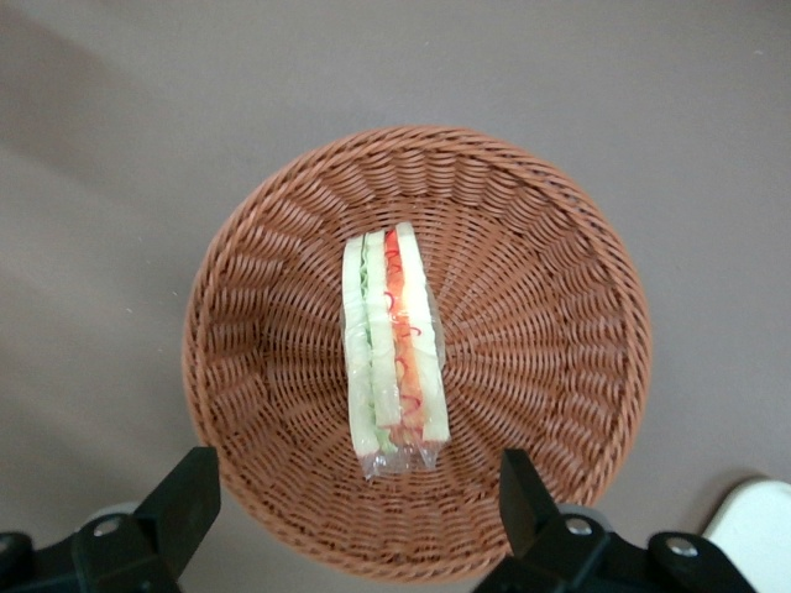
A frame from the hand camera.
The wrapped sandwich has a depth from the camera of 0.257 m.
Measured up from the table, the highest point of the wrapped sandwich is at 0.122 m.
